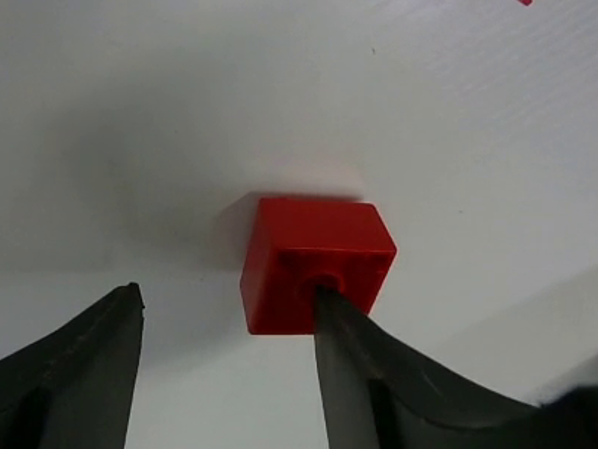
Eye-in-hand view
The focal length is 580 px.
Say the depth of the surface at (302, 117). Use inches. 5.5
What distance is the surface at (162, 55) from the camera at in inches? 4.8
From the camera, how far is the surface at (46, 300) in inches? 6.3
